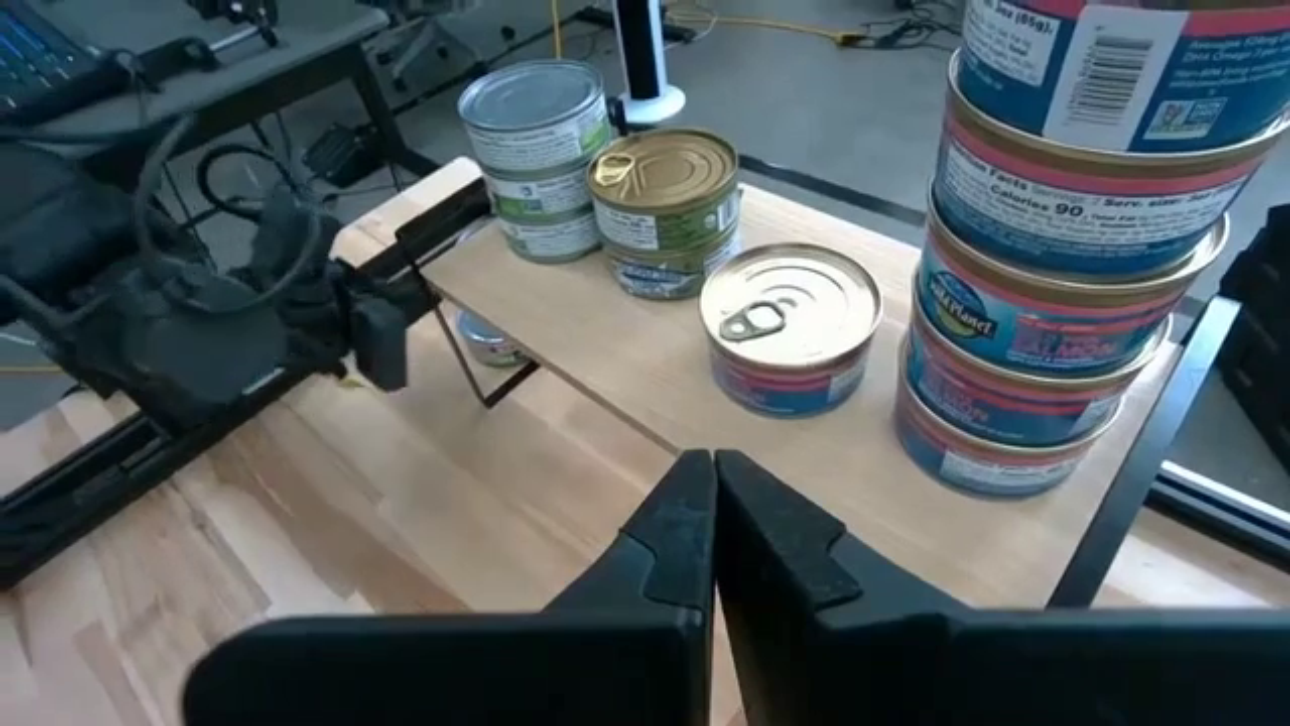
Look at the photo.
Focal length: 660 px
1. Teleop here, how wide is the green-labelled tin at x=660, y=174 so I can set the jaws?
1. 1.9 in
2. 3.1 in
2. 3.1 in
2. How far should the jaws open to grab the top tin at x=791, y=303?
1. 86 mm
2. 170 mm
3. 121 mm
1. 86 mm
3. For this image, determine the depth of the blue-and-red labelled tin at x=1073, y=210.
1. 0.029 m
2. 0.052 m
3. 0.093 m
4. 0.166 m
4. 0.166 m
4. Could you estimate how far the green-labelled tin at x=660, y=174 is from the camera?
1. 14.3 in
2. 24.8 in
1. 14.3 in
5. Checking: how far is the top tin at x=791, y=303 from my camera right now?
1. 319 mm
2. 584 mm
1. 319 mm
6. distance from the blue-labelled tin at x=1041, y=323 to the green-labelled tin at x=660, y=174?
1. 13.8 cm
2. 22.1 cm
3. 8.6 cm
2. 22.1 cm
